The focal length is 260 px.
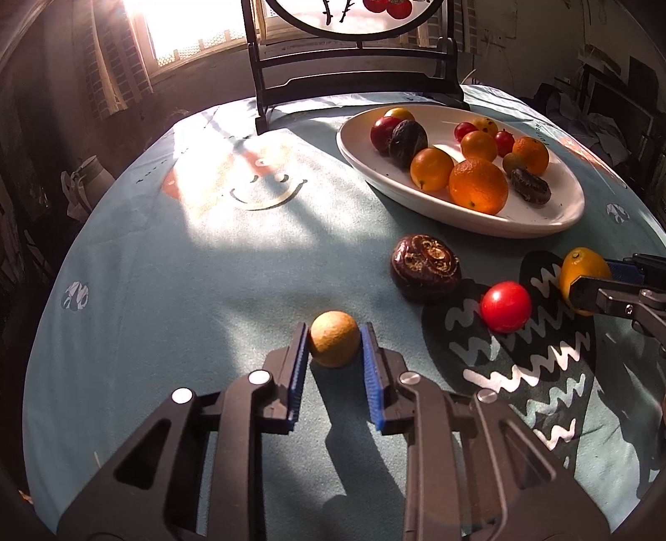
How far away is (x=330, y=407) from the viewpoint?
110 millimetres

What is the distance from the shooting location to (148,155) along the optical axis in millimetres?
329

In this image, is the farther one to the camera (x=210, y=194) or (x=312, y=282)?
(x=210, y=194)

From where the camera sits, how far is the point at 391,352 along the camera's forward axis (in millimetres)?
97

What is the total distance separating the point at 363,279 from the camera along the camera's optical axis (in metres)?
0.15

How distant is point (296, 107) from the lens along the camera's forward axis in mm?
395

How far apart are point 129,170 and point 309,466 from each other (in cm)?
46.0

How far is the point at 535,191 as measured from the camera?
0.537 ft

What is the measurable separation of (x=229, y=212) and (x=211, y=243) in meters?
0.04

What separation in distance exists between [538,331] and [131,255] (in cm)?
31.4

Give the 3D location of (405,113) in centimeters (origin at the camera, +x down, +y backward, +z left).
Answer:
(-17.2, -23.7, -8.0)

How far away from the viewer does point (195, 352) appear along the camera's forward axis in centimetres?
12.7

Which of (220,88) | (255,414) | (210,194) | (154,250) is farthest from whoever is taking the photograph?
(220,88)

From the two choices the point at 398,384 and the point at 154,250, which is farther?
the point at 154,250

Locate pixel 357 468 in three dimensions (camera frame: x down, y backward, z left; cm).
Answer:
(8.9, -8.9, -1.1)

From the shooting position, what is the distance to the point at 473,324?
0.422 ft

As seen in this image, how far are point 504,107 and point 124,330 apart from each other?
689mm

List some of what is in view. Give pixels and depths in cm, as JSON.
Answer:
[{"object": "white plate", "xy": [417, 200], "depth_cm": 14.7}, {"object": "small tan round fruit", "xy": [334, 345], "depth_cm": 11.1}, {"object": "dark wooden stand", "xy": [354, 82], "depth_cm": 35.0}, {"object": "dark wrinkled fruit", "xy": [426, 266], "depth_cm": 12.9}, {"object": "red tomato", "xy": [506, 307], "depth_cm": 11.1}]
